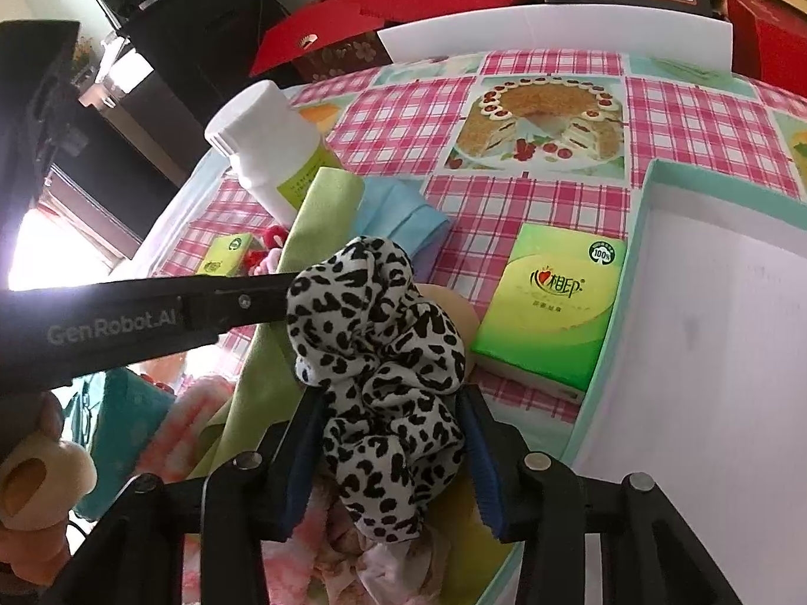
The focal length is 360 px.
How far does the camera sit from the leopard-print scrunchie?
11.6 cm

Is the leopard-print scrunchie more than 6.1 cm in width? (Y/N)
N

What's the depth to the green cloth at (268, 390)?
12.9 cm

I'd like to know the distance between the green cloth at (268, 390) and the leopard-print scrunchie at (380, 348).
4.9 cm

